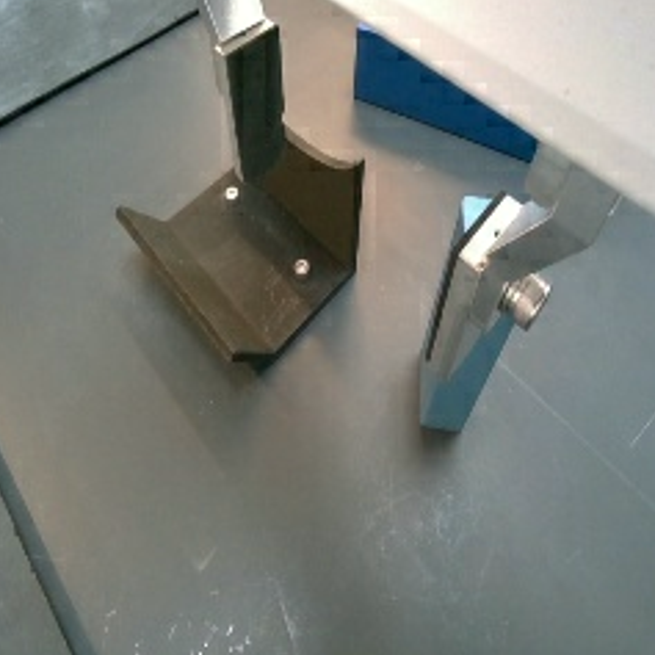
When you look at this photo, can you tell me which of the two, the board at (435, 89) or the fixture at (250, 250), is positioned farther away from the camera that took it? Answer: board
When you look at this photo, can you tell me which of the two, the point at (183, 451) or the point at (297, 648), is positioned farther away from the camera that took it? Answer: point at (183, 451)
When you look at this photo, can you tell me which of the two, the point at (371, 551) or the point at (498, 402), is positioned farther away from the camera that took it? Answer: point at (498, 402)
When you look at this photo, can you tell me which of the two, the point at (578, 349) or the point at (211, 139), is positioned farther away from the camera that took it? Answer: point at (211, 139)
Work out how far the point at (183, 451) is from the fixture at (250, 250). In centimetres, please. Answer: 11.3
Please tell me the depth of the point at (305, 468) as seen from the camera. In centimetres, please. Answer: 24.3
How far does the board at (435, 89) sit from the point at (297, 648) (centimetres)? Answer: 31.9
